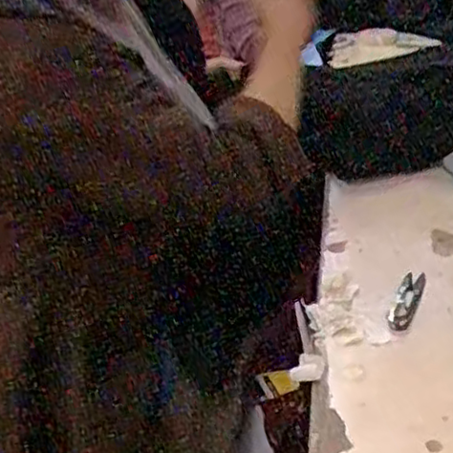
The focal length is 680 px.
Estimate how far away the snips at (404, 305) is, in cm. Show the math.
Edge pixels: (420, 273), (397, 332)
Actual size ≈ 6.2 cm
Size in pixels = √((420 − 397)² + (332 − 273)²) = 63 px
Depth = focal length × actual size ÷ size in pixels = 680 × 6.2 ÷ 63 = 66.9 cm
